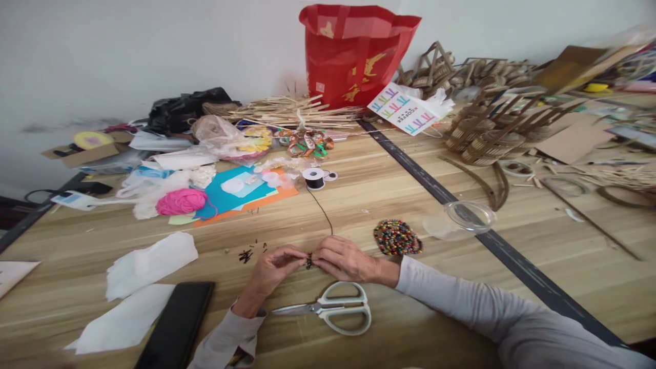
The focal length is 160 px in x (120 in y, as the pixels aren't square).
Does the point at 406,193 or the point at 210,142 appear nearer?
the point at 406,193

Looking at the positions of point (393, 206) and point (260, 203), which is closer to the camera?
point (393, 206)

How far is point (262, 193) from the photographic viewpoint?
487 mm

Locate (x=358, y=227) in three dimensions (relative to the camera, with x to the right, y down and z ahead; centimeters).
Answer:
(9.0, 13.0, 38.8)

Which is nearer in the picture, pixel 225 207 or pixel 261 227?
pixel 261 227

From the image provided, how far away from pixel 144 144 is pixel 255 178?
16.14 inches

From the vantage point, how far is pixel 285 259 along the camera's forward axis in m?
0.332

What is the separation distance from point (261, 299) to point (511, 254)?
504 millimetres

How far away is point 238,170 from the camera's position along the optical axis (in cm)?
56.9

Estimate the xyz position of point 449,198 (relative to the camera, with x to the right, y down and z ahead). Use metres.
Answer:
(0.345, 0.040, 0.430)

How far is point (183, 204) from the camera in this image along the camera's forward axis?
0.422m

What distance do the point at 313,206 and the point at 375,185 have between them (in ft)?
0.663

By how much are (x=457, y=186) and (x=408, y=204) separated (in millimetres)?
174

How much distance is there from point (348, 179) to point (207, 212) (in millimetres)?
434

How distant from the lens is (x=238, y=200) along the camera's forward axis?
18.70 inches

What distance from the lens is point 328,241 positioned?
298mm

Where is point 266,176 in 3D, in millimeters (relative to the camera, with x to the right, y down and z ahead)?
(-169, -47, 484)

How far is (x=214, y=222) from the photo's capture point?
42.8 cm

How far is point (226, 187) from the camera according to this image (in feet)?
1.663

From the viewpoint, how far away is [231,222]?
425mm

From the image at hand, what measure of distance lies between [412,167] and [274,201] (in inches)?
18.32
